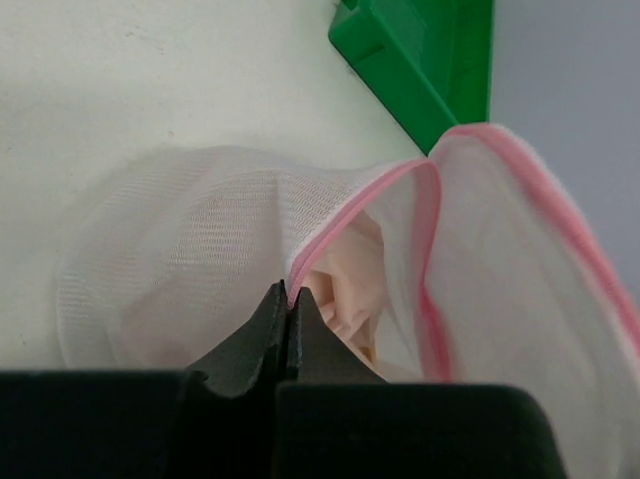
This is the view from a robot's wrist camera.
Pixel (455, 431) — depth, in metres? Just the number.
0.031

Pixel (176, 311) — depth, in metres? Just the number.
0.184

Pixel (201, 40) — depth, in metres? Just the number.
0.321

